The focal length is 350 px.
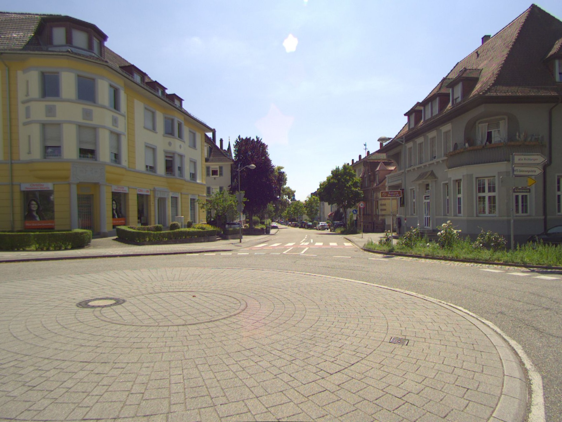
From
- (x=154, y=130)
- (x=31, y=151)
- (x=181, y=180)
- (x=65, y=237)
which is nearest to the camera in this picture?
(x=65, y=237)

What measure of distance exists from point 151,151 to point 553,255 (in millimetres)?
27544

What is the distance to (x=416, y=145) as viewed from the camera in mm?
28629

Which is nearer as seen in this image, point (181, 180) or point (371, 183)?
point (181, 180)

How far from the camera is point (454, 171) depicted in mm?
21716

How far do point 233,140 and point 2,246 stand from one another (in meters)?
38.1

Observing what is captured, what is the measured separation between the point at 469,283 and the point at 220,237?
2265 centimetres

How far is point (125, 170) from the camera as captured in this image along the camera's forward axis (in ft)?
83.4

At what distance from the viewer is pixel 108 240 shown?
64.9 feet

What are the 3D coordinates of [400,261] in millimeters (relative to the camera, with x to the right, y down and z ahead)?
(4316, 1765, 12568)

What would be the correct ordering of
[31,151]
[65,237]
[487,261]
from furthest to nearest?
[31,151] > [65,237] > [487,261]

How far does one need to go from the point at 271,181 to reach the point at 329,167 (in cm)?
871

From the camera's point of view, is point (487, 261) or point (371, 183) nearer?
point (487, 261)

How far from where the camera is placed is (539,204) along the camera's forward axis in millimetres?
19921

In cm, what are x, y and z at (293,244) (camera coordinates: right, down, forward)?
(74, 189, 2049)

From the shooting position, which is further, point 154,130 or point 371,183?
point 371,183

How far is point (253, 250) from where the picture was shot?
16324 millimetres

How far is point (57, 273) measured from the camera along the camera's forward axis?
8955 millimetres

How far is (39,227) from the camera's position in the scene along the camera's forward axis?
1946 centimetres

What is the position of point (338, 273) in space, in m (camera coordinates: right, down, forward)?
(1.65, 1.72, 9.90)

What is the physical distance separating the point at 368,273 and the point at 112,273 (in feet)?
23.0

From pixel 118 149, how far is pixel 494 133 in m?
24.6

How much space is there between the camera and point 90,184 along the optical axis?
22.5m
